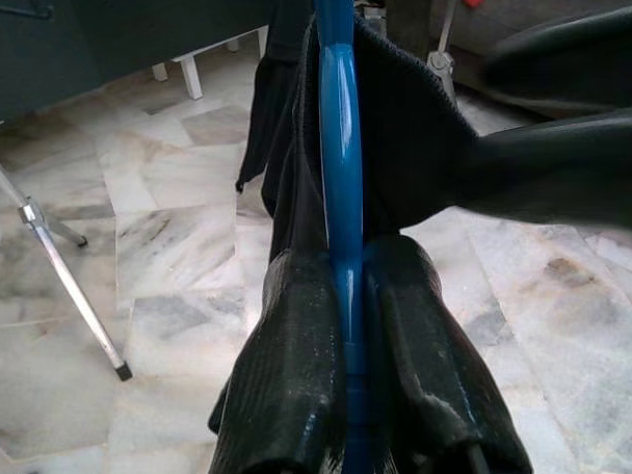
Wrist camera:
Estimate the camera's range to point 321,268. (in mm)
82 millimeters, roughly.
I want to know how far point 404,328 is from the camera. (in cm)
Point 404,328 sits about 6.1 centimeters away.
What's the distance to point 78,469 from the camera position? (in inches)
It's about 29.3 inches away.
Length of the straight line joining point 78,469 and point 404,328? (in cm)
90.4 centimeters or so.
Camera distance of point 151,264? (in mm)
Its depth is about 1052 millimeters.
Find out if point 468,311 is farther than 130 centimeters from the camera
No.
